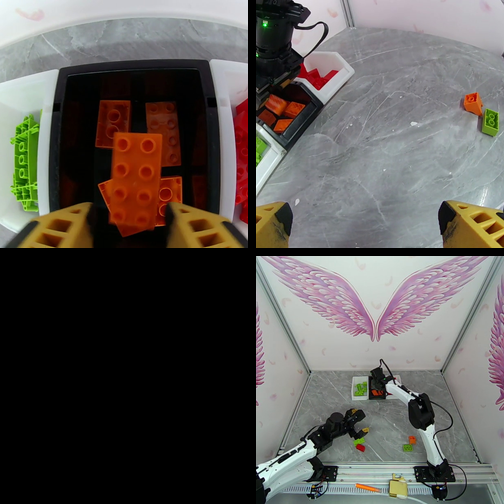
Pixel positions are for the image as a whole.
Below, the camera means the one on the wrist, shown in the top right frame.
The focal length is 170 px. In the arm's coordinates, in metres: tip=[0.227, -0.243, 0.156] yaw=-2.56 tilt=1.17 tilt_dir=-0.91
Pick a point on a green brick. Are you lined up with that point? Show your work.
Green brick: pixel (490, 122)
Going straight down, the gripper lands at: (386, 231)
Gap right in the picture ~ 0.214 m
Gap up in the picture ~ 0.151 m
Picture right, in the arm's axes = (cos(yaw), sin(yaw)) = (cos(-2.56), sin(-2.56)) = (-0.836, -0.549)
Picture up, in the arm's axes = (-sin(yaw), cos(yaw)) = (0.549, -0.836)
Move = gap right * picture right + gap up * picture up = 0.214 * (-0.836, -0.549) + 0.151 * (0.549, -0.836) = (-0.096, -0.244) m
New position = tip + move = (0.227, -0.243) + (-0.096, -0.244) = (0.131, -0.487) m
Distance to move = sqrt((-0.096)**2 + (-0.244)**2) = 0.262 m
Lined up (within 0.02 m)? 0.262 >= 0.02, so no
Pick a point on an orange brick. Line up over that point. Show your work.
Orange brick: pixel (473, 102)
Going straight down, the gripper lands at: (386, 231)
Gap right in the picture ~ 0.189 m
Gap up in the picture ~ 0.195 m
Picture right, in the arm's axes = (cos(yaw), sin(yaw)) = (cos(-2.56), sin(-2.56)) = (-0.836, -0.549)
Picture up, in the arm's axes = (-sin(yaw), cos(yaw)) = (0.549, -0.836)
Move = gap right * picture right + gap up * picture up = 0.189 * (-0.836, -0.549) + 0.195 * (0.549, -0.836) = (-0.051, -0.267) m
New position = tip + move = (0.227, -0.243) + (-0.051, -0.267) = (0.176, -0.510) m
Distance to move = sqrt((-0.051)**2 + (-0.267)**2) = 0.272 m
Lined up to begin with (within 0.02 m)? 0.272 >= 0.02, so no
